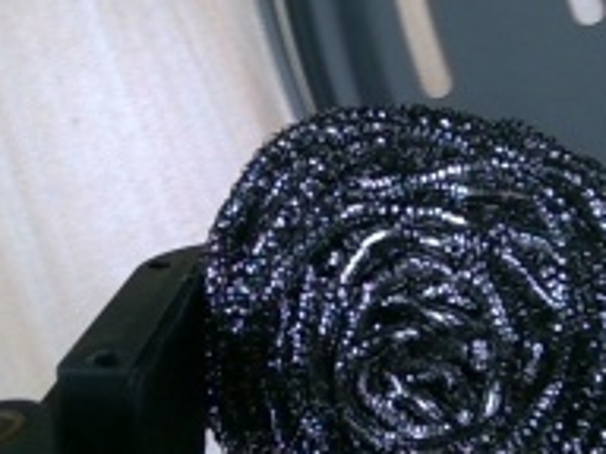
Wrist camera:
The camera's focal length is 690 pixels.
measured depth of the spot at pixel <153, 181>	0.188 metres
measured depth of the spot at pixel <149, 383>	0.068 metres
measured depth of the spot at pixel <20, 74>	0.196 metres
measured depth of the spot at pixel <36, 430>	0.065 metres
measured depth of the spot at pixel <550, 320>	0.064 metres
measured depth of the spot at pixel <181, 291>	0.082 metres
